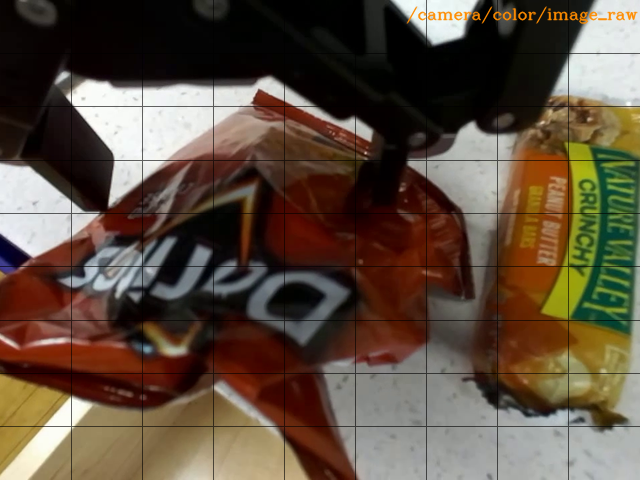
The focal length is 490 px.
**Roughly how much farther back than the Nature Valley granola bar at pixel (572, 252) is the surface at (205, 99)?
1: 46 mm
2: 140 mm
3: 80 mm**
3

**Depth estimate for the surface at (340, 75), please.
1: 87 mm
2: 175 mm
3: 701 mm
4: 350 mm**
1

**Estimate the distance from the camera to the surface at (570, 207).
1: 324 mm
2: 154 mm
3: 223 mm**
2

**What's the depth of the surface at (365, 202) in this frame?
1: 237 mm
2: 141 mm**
2

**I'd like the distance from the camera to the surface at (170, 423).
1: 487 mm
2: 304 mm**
2

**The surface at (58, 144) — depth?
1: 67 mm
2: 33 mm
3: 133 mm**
3

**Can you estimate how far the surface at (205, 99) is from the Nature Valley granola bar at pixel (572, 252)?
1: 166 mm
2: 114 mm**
1

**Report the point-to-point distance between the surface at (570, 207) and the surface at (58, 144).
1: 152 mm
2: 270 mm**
1

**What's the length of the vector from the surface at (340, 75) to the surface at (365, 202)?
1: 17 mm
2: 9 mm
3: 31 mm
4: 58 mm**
4

